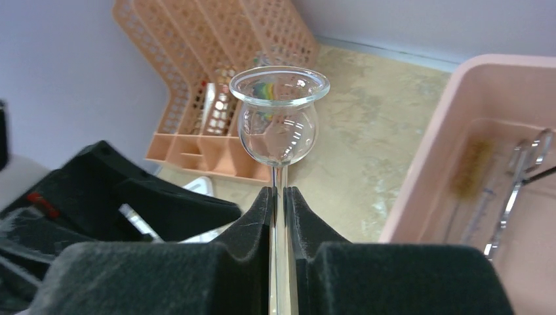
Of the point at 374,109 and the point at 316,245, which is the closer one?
the point at 316,245

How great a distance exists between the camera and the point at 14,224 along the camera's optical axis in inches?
5.74

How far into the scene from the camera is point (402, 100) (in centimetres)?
46.9

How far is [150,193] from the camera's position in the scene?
0.21 metres

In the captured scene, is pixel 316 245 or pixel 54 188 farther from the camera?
pixel 54 188

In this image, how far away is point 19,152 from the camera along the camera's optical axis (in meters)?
0.58

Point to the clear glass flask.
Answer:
[278, 131]

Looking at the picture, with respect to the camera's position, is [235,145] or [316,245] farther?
[235,145]

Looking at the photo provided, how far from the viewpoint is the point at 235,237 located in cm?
8.1

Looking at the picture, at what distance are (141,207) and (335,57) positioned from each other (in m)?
0.48

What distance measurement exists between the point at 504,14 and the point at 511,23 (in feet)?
0.06

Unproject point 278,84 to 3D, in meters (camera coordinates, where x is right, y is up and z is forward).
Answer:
(-0.003, 0.041, 0.151)

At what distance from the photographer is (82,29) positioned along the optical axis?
1.861 ft

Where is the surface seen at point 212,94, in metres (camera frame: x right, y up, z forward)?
(-0.155, 0.148, 0.626)

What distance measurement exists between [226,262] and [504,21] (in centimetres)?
44.9

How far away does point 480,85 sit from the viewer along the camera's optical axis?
30.3 centimetres

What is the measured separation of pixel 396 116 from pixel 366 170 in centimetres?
10.3

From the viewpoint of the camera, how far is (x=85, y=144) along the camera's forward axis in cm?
66.0
